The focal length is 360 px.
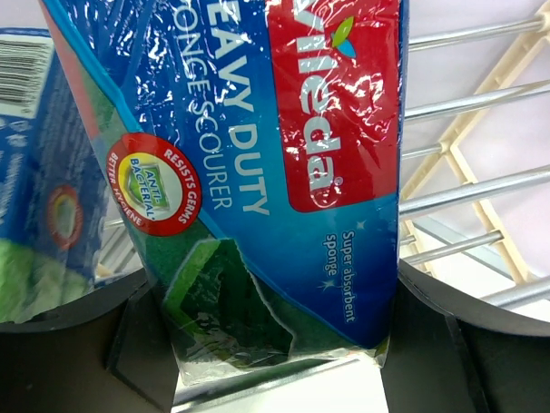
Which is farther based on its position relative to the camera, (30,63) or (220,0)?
(30,63)

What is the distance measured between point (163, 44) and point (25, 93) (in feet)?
0.303

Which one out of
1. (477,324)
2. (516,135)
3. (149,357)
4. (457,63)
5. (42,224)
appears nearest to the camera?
(477,324)

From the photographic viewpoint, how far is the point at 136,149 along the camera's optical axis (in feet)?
0.249

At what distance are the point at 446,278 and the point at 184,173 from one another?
544 millimetres

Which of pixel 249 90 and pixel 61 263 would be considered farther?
pixel 61 263

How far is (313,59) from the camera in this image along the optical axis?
0.070m

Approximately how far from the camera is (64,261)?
13.3 centimetres

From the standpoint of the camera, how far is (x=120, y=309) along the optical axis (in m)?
0.081

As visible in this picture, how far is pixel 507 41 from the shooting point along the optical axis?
283mm

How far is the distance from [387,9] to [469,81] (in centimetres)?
32.2

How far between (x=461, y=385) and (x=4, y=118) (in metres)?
0.153

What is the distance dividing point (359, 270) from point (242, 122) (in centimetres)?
4.9

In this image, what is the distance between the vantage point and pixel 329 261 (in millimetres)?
91

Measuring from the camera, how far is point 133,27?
0.218ft

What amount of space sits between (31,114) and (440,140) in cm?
39.5

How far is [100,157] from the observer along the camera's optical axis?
0.259 ft

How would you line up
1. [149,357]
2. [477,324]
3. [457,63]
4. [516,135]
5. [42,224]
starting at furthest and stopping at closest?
1. [516,135]
2. [457,63]
3. [42,224]
4. [149,357]
5. [477,324]

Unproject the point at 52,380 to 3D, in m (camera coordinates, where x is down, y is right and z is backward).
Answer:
(0.029, -0.037, -0.058)

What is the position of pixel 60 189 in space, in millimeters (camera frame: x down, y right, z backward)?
(-6, -80, -132)

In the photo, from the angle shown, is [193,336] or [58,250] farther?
[58,250]

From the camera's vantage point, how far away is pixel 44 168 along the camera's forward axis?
0.407ft

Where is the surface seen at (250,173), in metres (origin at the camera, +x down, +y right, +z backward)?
(-0.007, -0.006, -0.079)
